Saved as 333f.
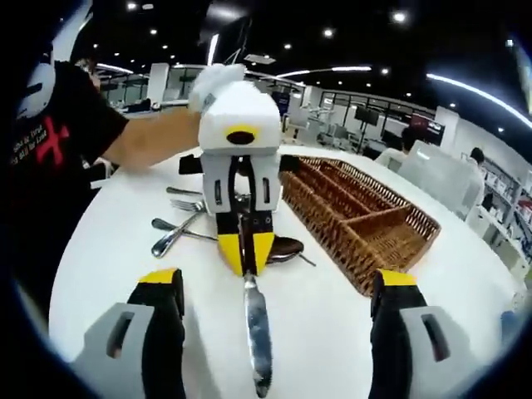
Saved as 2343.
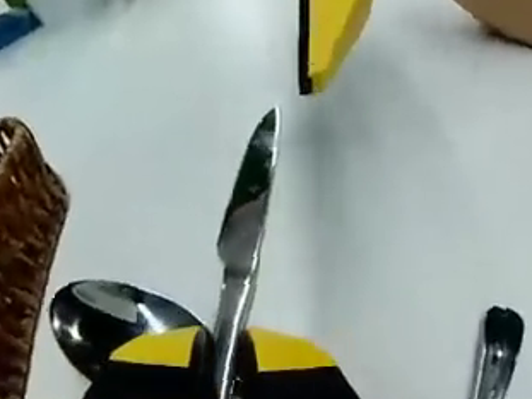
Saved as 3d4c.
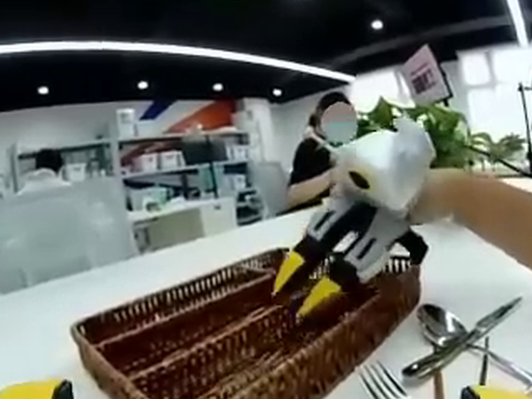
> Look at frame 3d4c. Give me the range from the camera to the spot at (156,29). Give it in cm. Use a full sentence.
The spot at (156,29) has a depth from the camera of 321.7 centimetres.
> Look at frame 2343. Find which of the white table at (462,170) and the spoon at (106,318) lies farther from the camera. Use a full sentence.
Of the white table at (462,170) and the spoon at (106,318), the more remote from the camera is the white table.
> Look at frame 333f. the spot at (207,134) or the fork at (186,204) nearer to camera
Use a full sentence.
Weighing the spot at (207,134) against the fork at (186,204) for camera distance, the nearer is the spot at (207,134).
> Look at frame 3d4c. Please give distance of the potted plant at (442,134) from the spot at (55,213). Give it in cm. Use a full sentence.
As the crow flies, the potted plant at (442,134) to the spot at (55,213) is 102.9 centimetres.
